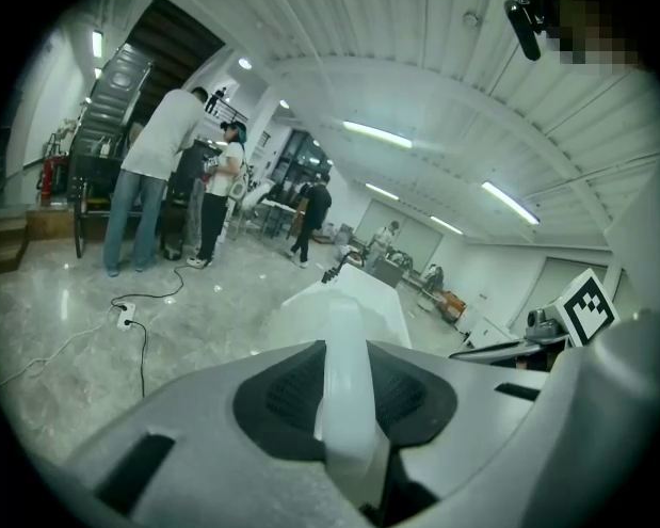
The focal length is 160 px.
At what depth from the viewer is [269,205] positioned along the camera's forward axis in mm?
2920

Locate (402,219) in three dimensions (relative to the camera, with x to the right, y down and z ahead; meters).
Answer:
(2.676, -1.663, 5.532)

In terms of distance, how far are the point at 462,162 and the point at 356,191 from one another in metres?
4.202

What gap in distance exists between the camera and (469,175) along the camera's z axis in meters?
2.135

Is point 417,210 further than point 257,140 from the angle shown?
Yes

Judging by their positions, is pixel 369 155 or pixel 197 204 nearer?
pixel 197 204

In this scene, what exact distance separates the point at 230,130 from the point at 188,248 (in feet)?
4.708

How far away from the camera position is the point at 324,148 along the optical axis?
4158 mm

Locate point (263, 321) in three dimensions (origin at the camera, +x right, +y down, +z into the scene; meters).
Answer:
(-0.579, 0.503, 1.321)

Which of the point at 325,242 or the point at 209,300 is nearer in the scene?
the point at 209,300

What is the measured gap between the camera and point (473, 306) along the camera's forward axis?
3.273 metres

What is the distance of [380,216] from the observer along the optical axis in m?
5.747

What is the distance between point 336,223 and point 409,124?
178.06 inches

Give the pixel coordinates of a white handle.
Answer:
(347, 399)

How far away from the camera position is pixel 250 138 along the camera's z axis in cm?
199.1

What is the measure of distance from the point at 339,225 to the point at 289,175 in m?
4.006

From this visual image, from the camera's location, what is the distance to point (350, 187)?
19.388 ft

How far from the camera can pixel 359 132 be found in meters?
2.743
